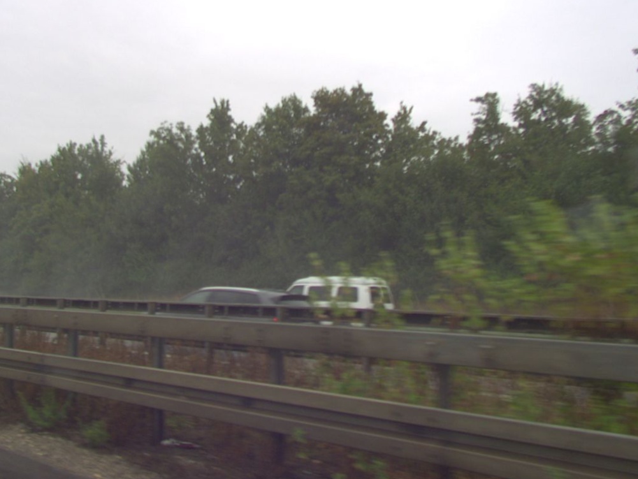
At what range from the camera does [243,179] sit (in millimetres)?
43402

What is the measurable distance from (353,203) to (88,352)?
1006 inches

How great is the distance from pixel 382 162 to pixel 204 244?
12.6 meters

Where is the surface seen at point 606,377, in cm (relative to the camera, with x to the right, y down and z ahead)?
(148, 70, 352)

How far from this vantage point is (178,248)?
41.6 m

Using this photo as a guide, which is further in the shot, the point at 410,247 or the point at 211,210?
the point at 211,210

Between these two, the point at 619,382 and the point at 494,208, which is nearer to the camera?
the point at 619,382

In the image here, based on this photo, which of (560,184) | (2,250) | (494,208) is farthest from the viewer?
(2,250)

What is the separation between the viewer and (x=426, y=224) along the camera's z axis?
1237 inches

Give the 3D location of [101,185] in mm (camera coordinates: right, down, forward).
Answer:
(-17882, -4388, 50681)

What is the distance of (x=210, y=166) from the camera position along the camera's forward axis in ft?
137

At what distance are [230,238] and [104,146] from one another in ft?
63.8

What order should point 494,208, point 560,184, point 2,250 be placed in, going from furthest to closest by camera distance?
point 2,250 > point 494,208 > point 560,184

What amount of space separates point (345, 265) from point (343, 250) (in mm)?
1686

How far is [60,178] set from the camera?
53.9 m

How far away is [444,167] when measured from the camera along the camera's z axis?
106 feet

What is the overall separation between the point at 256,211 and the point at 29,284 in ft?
68.2

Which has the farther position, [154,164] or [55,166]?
[55,166]

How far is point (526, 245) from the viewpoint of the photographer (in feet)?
96.9

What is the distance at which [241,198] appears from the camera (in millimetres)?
39114

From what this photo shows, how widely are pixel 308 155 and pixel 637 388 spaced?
34.7m

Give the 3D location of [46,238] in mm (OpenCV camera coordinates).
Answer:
(-22444, -82, 50155)

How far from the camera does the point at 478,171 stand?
33.6 m
